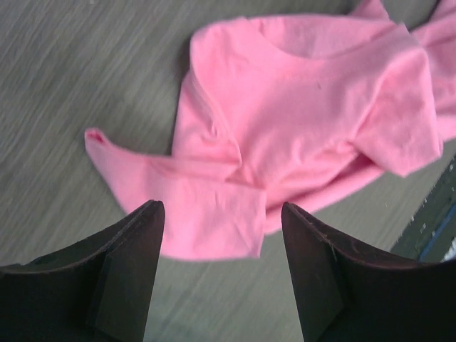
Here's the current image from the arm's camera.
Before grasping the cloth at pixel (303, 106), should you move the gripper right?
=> yep
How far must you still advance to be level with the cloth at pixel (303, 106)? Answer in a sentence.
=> The approach depth from the fingertips to the cloth at pixel (303, 106) is about 4.9 in.
